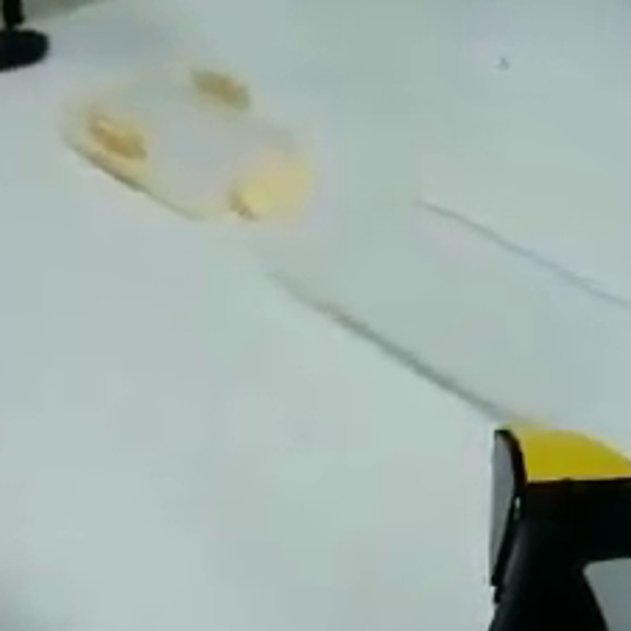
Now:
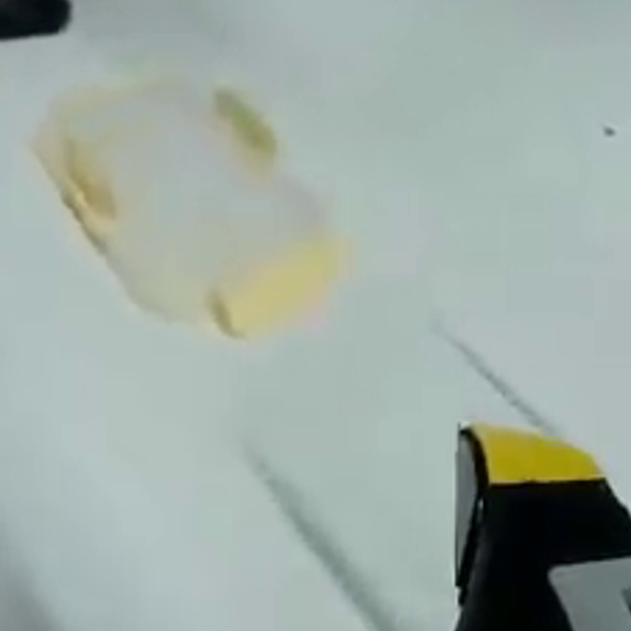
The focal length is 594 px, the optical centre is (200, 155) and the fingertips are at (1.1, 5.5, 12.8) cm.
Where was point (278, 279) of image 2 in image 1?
[275, 182]
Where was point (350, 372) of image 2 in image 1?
[351, 229]
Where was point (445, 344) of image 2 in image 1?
[421, 208]
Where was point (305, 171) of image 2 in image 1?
[276, 116]
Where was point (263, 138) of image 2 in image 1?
[239, 97]
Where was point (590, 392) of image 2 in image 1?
[547, 223]
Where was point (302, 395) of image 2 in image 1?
[319, 246]
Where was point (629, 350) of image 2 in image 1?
[571, 196]
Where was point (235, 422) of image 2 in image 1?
[274, 268]
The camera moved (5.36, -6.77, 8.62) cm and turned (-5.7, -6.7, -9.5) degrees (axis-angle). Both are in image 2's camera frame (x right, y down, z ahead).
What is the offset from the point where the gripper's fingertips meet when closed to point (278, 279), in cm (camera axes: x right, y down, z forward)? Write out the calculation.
Match in image 1: (275, 182)
Lens distortion: small
Without the rotation = (275, 182) rotated by (5.7, 6.7, 9.5) degrees = (346, 141)
Shift in y = 141 − 279 = -138 px
Pixels from centre = 141 − 155 = -14 px
Depth = (focal length × move down − pixels from centre × move ahead) ÷ shift = (594 × (-6.77) − (-14) × 8.62) ÷ (-138) = (-4021.38 − (-120.68)) ÷ (-138) = -3900.7 ÷ (-138) = 28.3 cm
Right of the camera ≈ 3.8 cm
Down from the camera ≈ 6.1 cm
From the fingertips = (right, down, depth) − fingertips = (3.8, 6.1, 28.3) − (1.1, 5.5, 12.8) = (2.7, 0.6, 15.5) cm
Would the fingertips close on that exact spot? no
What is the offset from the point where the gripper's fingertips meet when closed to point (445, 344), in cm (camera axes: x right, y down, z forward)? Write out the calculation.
Match in image 1: (421, 208)
Lens distortion: too large to triangulate
Depth by eye ≈ 24.2 cm
Right of the camera ≈ 11.0 cm
Down from the camera ≈ 8.5 cm
From the fingertips = (right, down, depth) − fingertips = (11.0, 8.5, 24.2) − (1.1, 5.5, 12.8) = (9.9, 3.0, 11.4) cm
Would the fingertips close on that exact spot? no
